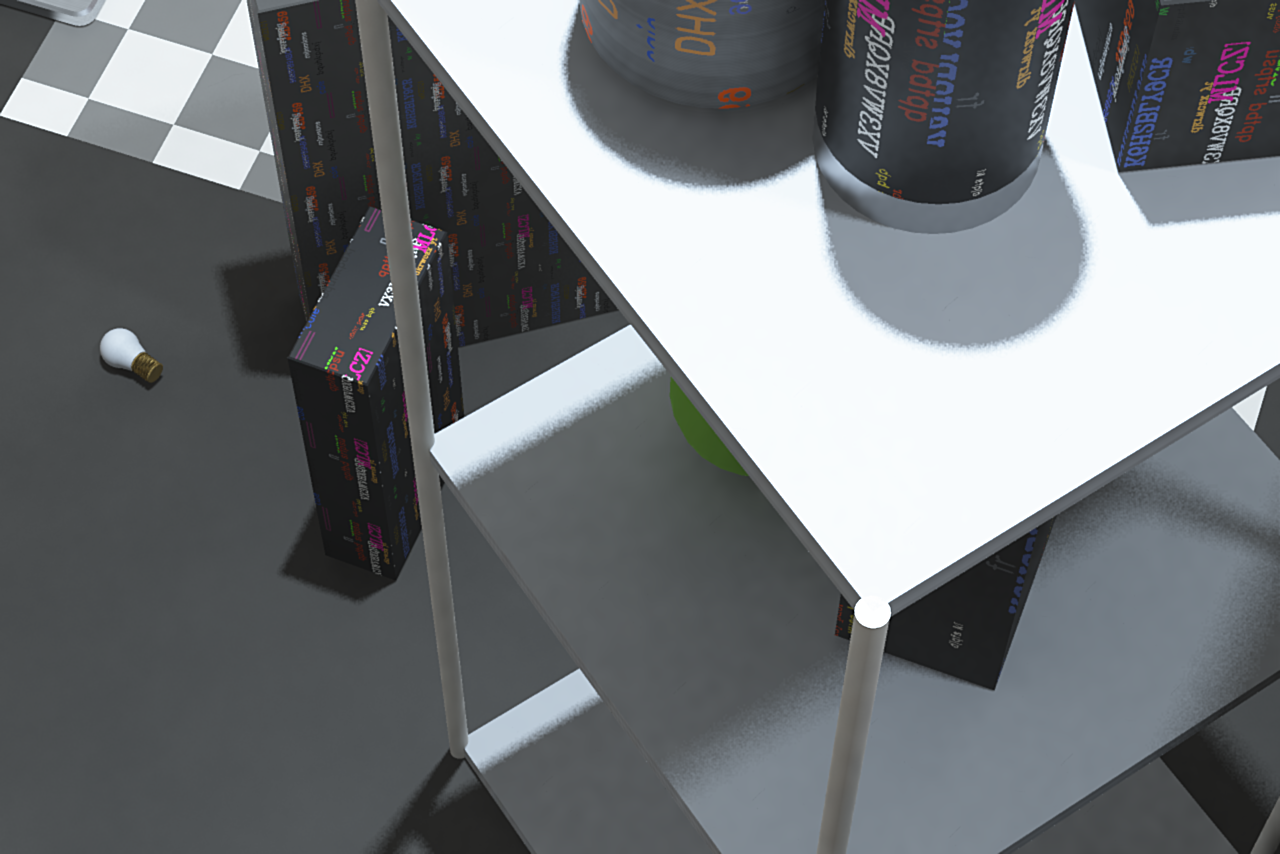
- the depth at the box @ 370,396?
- Approximately 4.1 feet.
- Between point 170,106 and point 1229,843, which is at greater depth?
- Point 170,106.
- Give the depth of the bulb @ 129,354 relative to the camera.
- Approximately 4.8 feet.
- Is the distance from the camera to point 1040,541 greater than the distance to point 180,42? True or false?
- False.
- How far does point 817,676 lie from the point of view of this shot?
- Approximately 3.5 feet.
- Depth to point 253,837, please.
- Approximately 4.4 feet.
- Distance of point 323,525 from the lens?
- Approximately 4.6 feet.
